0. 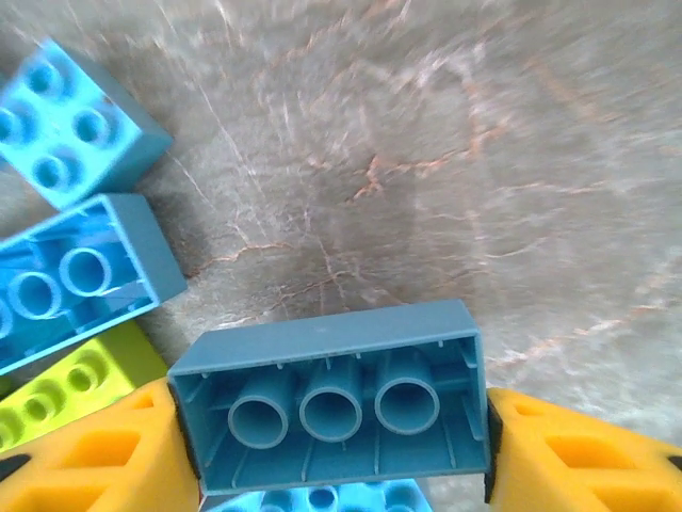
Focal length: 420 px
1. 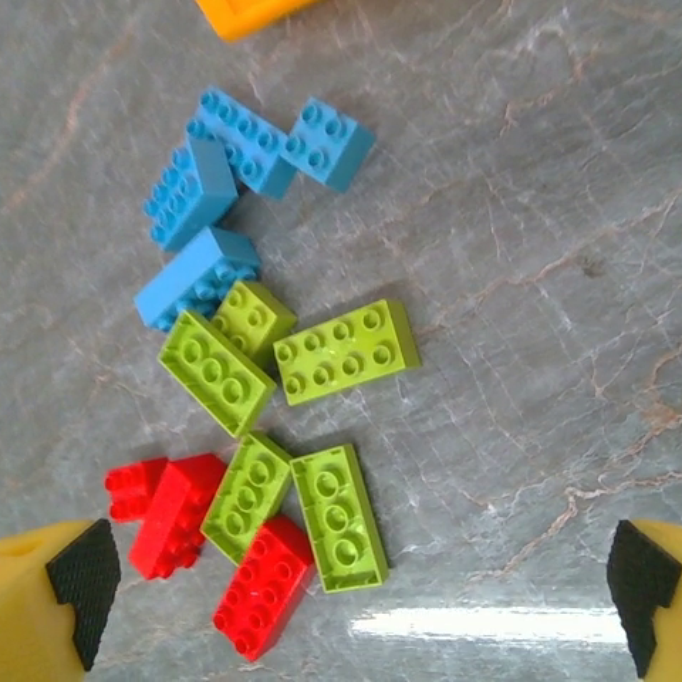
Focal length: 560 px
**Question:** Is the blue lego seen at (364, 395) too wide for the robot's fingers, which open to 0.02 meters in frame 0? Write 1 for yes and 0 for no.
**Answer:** 1

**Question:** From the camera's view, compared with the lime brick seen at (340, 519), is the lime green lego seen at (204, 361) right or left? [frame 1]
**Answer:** left

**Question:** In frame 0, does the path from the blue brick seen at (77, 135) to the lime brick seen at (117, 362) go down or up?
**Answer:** down

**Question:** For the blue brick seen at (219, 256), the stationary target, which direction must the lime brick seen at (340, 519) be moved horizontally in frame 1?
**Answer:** left

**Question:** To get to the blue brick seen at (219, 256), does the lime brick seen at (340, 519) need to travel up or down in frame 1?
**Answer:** up

